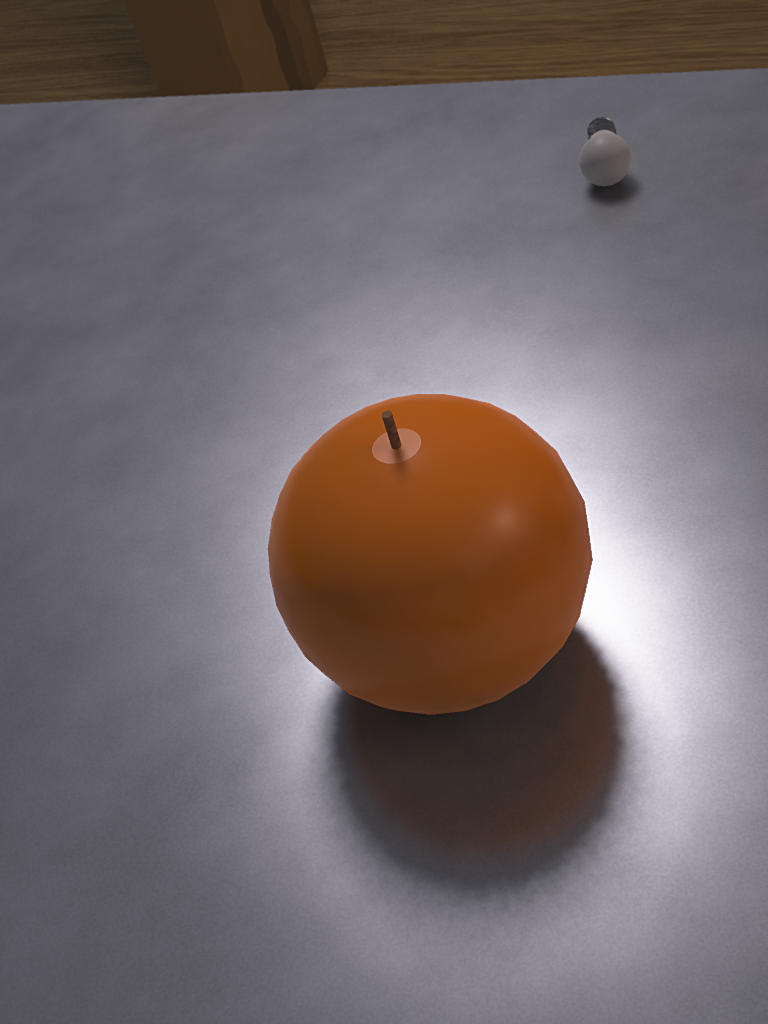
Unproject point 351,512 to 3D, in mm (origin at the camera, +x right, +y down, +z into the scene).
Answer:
(-8, 0, 264)

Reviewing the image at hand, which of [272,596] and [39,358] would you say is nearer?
[272,596]

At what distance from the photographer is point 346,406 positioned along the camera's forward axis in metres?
0.410

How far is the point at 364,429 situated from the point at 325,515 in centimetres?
2.6

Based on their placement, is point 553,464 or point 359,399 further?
point 359,399

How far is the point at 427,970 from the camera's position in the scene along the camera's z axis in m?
0.261

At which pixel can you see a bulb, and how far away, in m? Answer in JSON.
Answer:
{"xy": [604, 154], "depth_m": 0.454}

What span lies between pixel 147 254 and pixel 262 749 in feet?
0.935

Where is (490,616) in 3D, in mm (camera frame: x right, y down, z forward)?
(24, 24, 260)

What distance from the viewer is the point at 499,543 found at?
0.259 meters

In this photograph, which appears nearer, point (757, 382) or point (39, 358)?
point (757, 382)

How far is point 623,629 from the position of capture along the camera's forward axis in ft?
1.031

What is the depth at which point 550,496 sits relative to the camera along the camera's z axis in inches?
10.64

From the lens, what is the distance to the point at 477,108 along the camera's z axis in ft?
1.778

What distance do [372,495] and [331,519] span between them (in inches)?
0.45

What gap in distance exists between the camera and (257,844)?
11.59 inches

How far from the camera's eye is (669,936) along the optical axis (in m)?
0.254

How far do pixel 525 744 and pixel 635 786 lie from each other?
0.031 meters
